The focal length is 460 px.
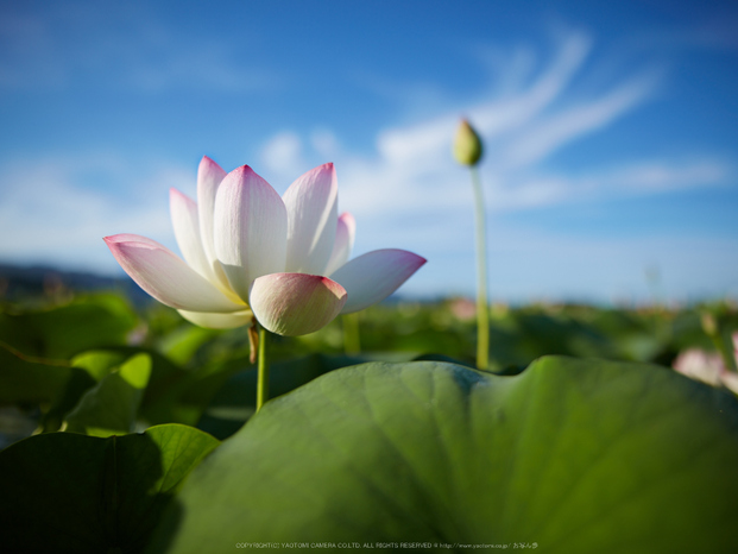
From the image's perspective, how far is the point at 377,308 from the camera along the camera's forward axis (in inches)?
191

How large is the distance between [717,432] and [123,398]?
519mm

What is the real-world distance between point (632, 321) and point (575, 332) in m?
1.12

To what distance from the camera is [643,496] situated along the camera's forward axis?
23 cm

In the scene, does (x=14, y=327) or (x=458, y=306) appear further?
(x=458, y=306)

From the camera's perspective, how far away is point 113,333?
110cm

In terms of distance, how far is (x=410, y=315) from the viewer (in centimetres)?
370

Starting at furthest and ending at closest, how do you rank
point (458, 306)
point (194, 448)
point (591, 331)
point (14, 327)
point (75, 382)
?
point (458, 306) > point (591, 331) > point (14, 327) > point (75, 382) > point (194, 448)

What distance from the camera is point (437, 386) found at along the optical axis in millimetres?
309

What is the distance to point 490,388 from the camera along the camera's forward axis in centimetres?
31

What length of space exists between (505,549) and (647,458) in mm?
89

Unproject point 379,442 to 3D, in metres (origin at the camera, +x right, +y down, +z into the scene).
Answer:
(0.01, 0.10, 0.28)

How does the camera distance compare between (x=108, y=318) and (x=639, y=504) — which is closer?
(x=639, y=504)

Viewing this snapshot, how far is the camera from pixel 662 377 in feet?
0.91

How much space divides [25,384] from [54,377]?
0.05 metres

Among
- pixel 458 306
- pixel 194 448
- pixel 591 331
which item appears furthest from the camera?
pixel 458 306

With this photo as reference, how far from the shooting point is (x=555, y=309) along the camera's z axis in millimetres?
3709

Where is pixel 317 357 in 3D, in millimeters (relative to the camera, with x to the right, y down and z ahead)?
(-63, 100, 580)

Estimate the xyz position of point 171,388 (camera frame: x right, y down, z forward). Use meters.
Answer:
(-0.32, 0.18, 0.77)

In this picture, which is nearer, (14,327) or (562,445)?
(562,445)

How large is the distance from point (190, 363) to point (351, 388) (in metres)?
1.64

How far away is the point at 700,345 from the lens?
160 cm

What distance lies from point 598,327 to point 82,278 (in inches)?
307
